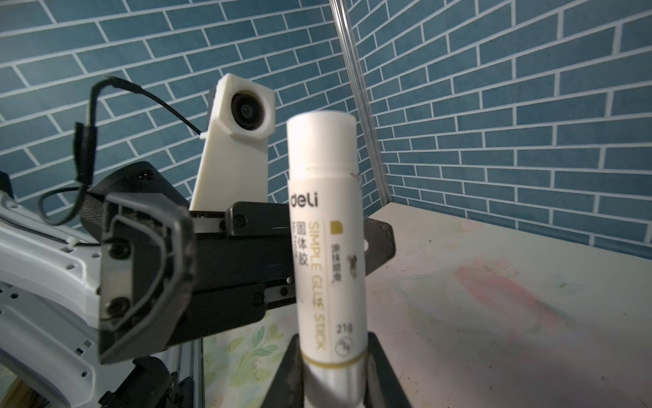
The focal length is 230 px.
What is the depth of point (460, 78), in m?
0.515
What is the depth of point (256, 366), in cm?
45.1
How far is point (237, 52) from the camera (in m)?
0.597
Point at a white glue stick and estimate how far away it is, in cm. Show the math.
Location: (324, 191)
Edges: (293, 261), (364, 257)
Size in the image = √((364 − 293)² + (261 − 257)²) = 71 px
Real size ≈ 2.2 cm
Depth = focal length × real size ÷ size in the image = 230 × 2.2 ÷ 71 = 7.1 cm
